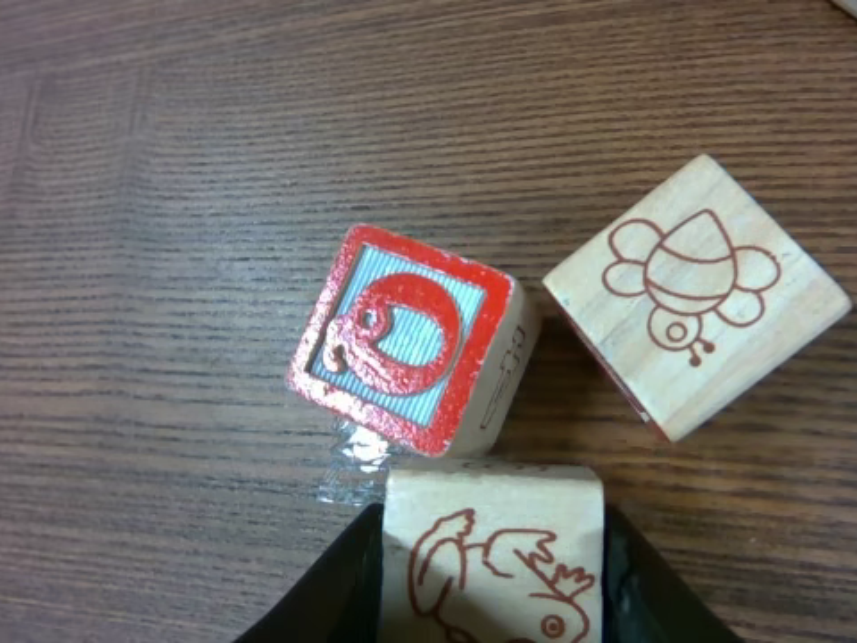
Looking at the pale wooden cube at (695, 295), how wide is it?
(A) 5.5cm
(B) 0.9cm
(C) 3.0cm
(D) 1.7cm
C

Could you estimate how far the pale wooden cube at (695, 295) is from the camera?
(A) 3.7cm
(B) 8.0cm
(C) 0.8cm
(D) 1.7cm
B

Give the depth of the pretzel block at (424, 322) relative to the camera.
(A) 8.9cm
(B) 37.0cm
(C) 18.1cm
A

